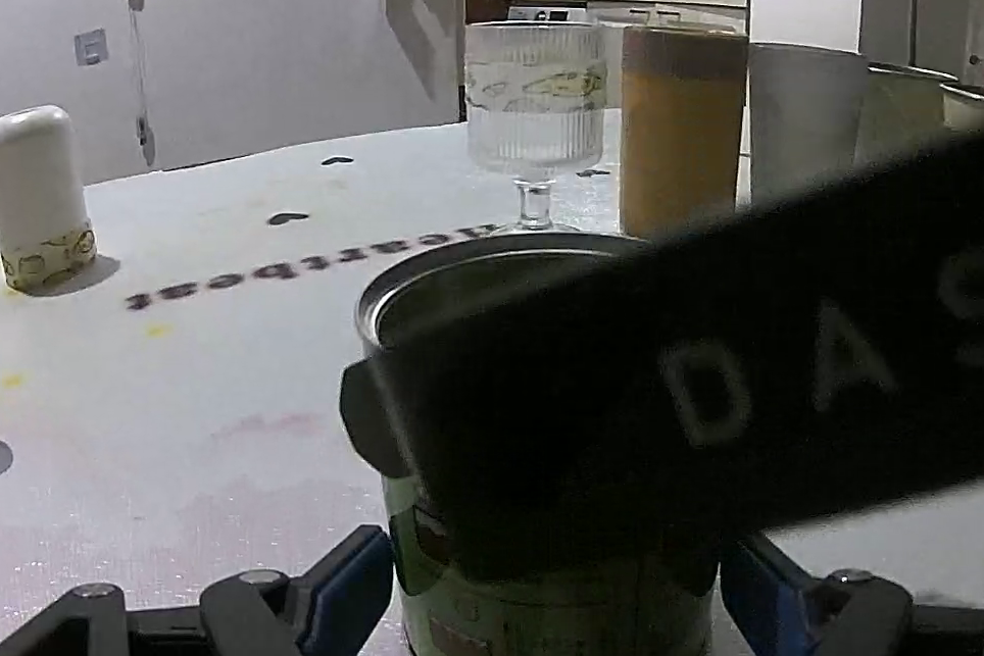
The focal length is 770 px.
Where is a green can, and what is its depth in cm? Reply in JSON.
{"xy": [590, 644], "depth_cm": 12.9}
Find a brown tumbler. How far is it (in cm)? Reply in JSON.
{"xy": [681, 78], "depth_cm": 37.5}
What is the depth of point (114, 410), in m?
0.255
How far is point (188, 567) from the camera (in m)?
0.184
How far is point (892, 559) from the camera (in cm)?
19.1
